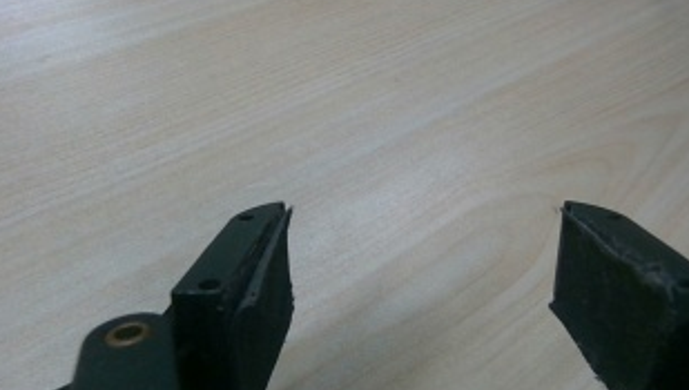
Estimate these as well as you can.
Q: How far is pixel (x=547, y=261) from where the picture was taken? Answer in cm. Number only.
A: 15.0
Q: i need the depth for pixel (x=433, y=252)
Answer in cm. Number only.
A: 14.7
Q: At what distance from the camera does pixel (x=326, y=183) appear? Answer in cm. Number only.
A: 15.7
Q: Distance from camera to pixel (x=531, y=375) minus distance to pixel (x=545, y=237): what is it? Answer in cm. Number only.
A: -2.4
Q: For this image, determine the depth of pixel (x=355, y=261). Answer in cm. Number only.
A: 14.3
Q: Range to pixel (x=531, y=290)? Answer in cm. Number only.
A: 14.3
